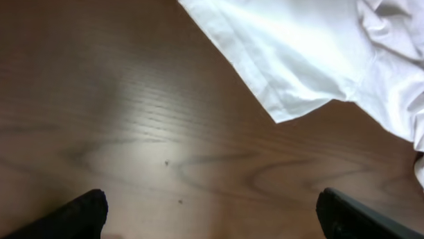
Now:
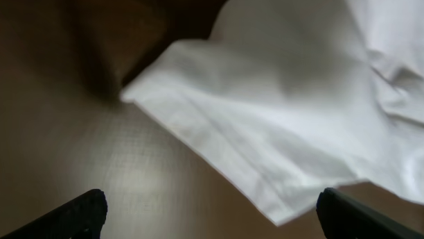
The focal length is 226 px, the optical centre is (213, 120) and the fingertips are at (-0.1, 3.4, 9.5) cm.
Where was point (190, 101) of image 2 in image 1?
[221, 12]
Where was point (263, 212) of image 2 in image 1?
[267, 110]
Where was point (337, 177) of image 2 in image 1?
[329, 93]
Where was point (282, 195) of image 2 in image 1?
[283, 100]
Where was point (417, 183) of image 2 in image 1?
[399, 114]
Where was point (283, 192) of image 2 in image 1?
[284, 98]
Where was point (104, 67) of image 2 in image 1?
out of view
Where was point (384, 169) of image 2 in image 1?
[369, 93]
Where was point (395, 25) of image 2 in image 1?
out of view
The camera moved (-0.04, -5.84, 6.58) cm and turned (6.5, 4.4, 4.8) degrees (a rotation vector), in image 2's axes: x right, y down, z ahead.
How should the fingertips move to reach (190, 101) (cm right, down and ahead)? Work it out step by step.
Match in image 1: (221, 12)
Lens distortion: small
Without the rotation = (221, 12) rotated by (-6.5, -4.4, -4.8) degrees = (196, 42)
Parallax in y = 42 - 101 = -59 px
Pixels from centre = 42 - 120 = -78 px
Depth = (focal length × move down - pixels from centre × move ahead) / parallax = (226 × (-5.84) - (-78) × 6.58) / (-59) = (-1319.84 - (-513.24)) / (-59) = -806.6 / (-59) = 13.7 cm
Right of the camera = (x - centre x) × depth / focal length = (190 - 213) × 13.7 / 226 = -1.4 cm
Down from the camera = (y - centre y) × depth / focal length = (101 - 120) × 13.7 / 226 = -1.2 cm
Offset = (right, down, depth) - fingertips = (-1.4, -1.2, 13.7) - (-0.1, 3.4, 9.5) = (-1.3, -4.6, 4.2) cm
Between the fingers? no
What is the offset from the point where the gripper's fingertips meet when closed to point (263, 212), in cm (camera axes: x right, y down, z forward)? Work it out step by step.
Match in image 1: (267, 110)
Lens distortion: small
Without the rotation = (267, 110) rotated by (-6.5, -4.4, -4.8) degrees = (249, 132)
Parallax in y = 132 - 212 = -80 px
Pixels from centre = 132 - 120 = 12 px
Depth = (focal length × move down - pixels from centre × move ahead) / parallax = (226 × (-5.84) - 12 × 6.58) / (-80) = (-1319.84 - 78.96) / (-80) = -1398.8 / (-80) = 17.5 cm
Right of the camera = (x - centre x) × depth / focal length = (263 - 213) × 17.5 / 226 = 3.9 cm
Down from the camera = (y - centre y) × depth / focal length = (212 - 120) × 17.5 / 226 = 7.1 cm
Offset = (right, down, depth) - fingertips = (3.9, 7.1, 17.5) - (-0.1, 3.4, 9.5) = (4.0, 3.7, 8.0) cm
Between the fingers? no
